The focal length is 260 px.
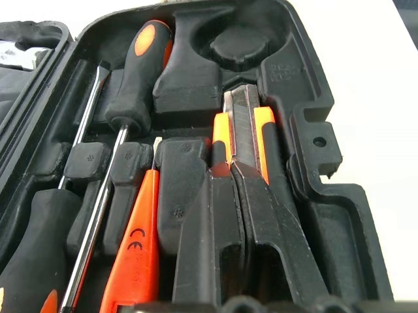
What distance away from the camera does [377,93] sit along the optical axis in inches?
5.57

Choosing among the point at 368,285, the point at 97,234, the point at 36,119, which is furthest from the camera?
the point at 36,119

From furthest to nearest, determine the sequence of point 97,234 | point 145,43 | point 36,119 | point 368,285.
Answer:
1. point 145,43
2. point 36,119
3. point 97,234
4. point 368,285

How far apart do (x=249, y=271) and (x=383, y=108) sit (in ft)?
0.408

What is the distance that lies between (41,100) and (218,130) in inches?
3.81

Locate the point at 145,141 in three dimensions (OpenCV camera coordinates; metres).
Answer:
(-0.032, -0.009, 0.130)

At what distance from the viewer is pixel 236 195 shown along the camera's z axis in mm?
75

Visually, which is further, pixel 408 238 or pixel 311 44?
pixel 311 44

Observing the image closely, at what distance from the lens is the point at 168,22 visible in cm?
17.1

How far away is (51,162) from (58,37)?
0.106m

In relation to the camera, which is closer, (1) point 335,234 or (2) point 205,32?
(1) point 335,234

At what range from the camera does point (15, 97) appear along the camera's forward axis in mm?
142

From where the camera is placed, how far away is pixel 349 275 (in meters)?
0.076

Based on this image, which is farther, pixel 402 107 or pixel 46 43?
pixel 46 43

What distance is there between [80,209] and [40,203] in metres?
0.016

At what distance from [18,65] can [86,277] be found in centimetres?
14.7

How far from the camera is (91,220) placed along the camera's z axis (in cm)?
10.2

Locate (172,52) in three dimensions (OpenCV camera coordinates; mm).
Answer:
(-21, -62, 149)

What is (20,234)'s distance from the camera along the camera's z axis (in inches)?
4.01

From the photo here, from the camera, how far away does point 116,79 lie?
0.504 ft

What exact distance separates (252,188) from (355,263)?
3.9cm

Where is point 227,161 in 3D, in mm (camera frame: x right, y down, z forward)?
(7, 1, 107)

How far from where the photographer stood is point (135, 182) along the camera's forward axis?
108 millimetres
